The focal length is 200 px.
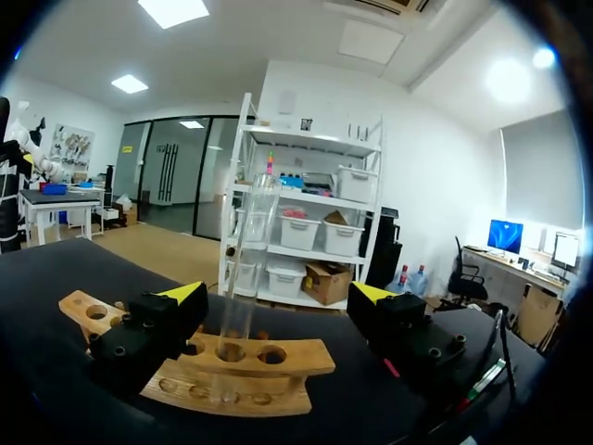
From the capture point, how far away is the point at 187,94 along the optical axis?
274.5 cm

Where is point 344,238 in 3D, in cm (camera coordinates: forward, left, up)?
(137.7, -43.5, -16.5)

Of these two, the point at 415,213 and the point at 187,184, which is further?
the point at 187,184

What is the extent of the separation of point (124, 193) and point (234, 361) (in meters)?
4.838

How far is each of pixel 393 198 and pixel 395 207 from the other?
3.50 inches

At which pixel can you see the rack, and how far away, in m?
[251, 366], 0.102 m

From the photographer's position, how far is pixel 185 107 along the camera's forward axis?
3015 millimetres

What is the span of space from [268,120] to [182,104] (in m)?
2.515

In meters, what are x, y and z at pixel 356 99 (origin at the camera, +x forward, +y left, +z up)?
(1.727, -0.768, 1.244)

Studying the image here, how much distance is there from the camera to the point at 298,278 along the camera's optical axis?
145.4 cm

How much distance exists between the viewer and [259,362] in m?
0.106

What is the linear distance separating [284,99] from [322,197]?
1205mm

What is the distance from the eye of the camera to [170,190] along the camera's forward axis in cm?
325.0

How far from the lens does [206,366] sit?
9.4 centimetres

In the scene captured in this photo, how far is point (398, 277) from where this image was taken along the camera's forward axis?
4.903 feet

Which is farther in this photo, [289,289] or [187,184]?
[187,184]

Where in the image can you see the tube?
[243,241]

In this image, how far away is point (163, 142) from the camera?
3.157 meters

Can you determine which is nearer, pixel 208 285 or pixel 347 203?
pixel 347 203
